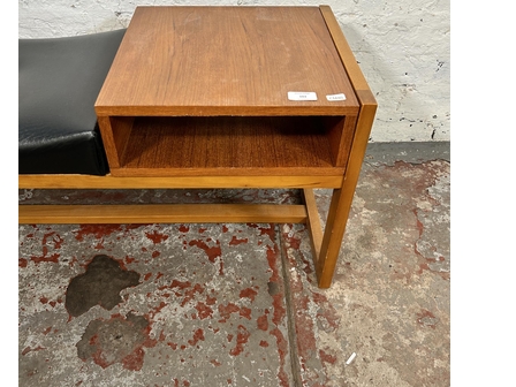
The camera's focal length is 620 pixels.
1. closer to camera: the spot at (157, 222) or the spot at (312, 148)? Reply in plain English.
That would be the spot at (312, 148).
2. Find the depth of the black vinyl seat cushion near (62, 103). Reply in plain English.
It's about 103.5 cm away.
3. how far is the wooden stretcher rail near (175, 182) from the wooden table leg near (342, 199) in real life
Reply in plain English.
Best guess: 28.8 cm.
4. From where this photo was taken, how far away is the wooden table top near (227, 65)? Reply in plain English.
The wooden table top near (227, 65) sits about 103.4 cm away.
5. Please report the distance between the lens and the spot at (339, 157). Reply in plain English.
That's 101.2 cm.
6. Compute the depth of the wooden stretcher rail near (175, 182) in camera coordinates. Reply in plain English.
Somewhere near 104.4 cm.
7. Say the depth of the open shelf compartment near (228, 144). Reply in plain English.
It's 108.9 cm away.
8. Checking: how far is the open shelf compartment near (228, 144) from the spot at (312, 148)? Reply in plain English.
approx 14.7 cm
